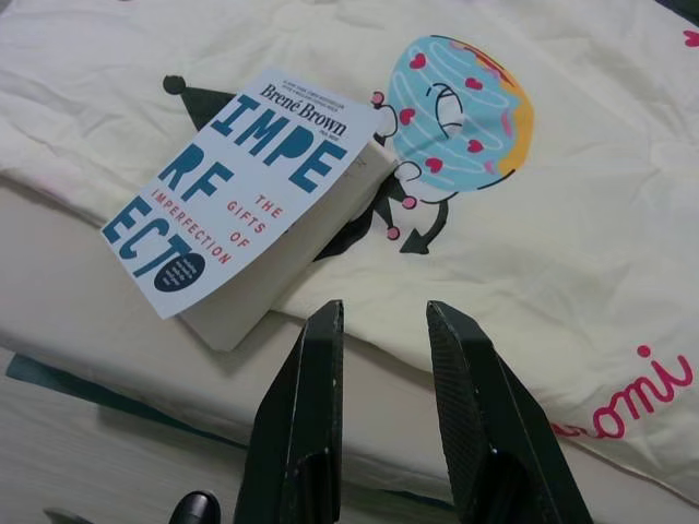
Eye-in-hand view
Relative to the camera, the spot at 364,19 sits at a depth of 0.360 meters.
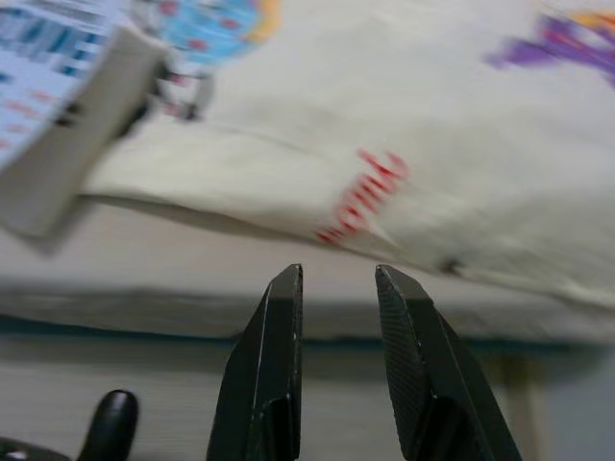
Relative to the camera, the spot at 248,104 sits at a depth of 0.322 meters.
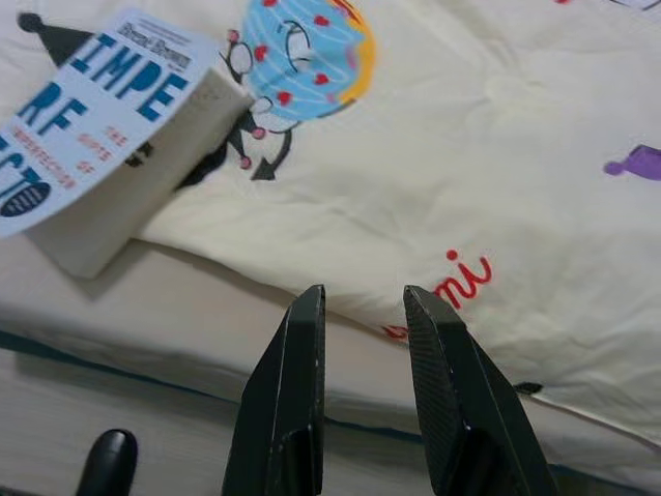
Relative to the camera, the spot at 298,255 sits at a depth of 0.287 meters.
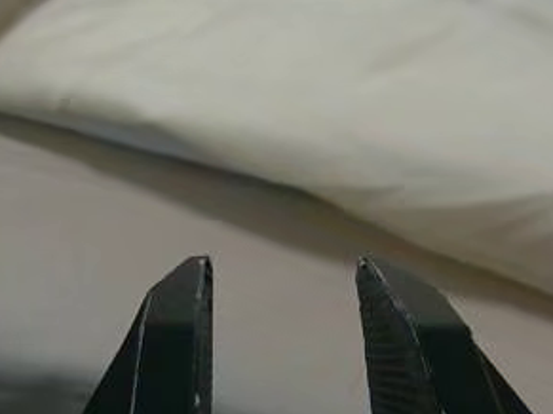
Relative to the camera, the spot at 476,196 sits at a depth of 0.194 meters.
